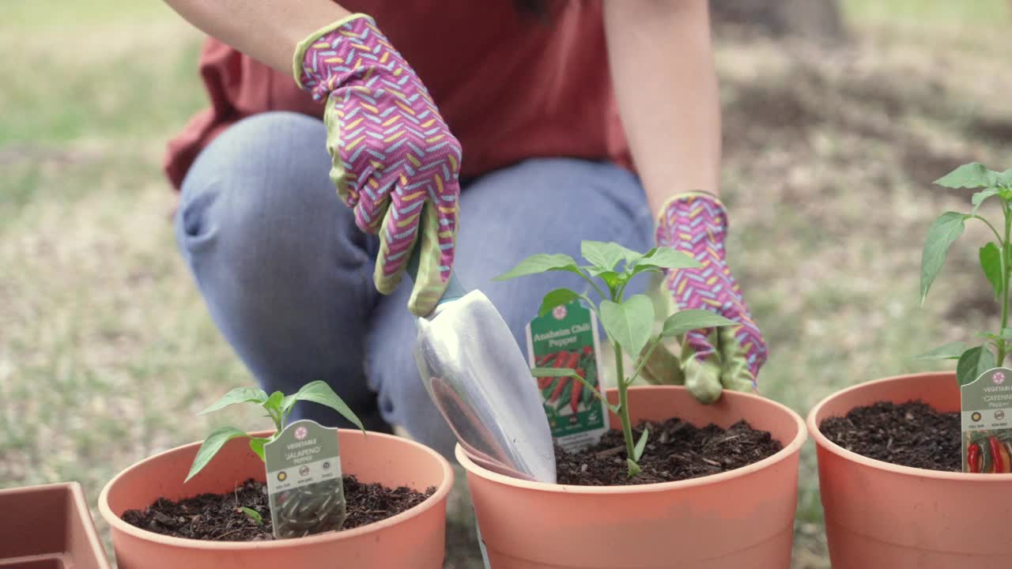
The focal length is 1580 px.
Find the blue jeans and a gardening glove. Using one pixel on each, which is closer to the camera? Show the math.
Blue jeans: at (326, 262), depth ≈ 145.7 cm
Gardening glove: at (386, 152), depth ≈ 115.7 cm
Compare the depths: 115.7 < 145.7
Answer: gardening glove
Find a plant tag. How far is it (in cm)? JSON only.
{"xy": [568, 392], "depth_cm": 129.7}
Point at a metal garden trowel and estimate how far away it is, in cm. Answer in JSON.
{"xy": [483, 385], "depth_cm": 115.6}
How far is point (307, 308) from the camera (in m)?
1.467
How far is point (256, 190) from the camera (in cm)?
143.0
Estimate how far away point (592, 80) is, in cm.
163.9
